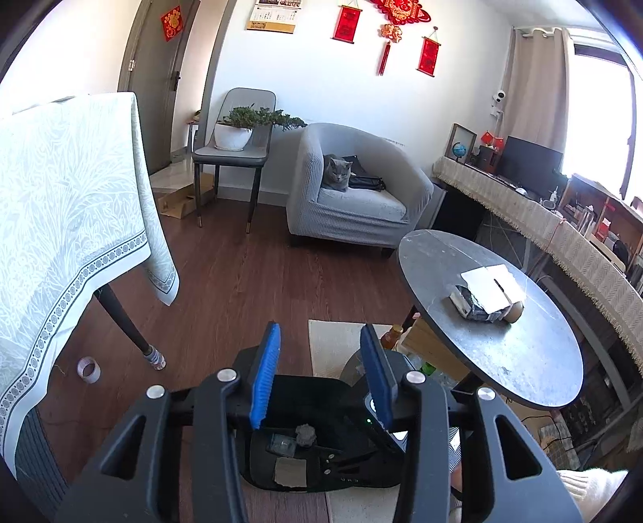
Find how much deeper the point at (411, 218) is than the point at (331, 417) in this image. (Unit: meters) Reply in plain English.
The depth offset of the point at (411, 218) relative to the point at (331, 417) is 0.760 meters.
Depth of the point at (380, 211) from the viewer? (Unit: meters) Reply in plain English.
The point at (380, 211) is at a depth of 1.201 meters.
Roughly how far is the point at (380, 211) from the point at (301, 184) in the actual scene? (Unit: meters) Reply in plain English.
The estimated distance from the point at (301, 184) to the point at (380, 211) is 0.420 meters.
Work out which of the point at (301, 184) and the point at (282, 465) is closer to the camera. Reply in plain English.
In this photo, of the point at (301, 184) and the point at (282, 465), the one closer to the camera is the point at (282, 465).
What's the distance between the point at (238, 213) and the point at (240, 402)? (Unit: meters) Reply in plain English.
Taking depth into account, the point at (238, 213) and the point at (240, 402) are 1.600 meters apart.
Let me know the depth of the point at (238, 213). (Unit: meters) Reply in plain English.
The point at (238, 213) appears at a camera distance of 1.539 meters.
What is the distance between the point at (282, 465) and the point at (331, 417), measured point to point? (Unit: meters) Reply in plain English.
The segment joining the point at (282, 465) and the point at (331, 417) has a length of 0.186 meters.
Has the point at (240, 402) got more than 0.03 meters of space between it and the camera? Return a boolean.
true
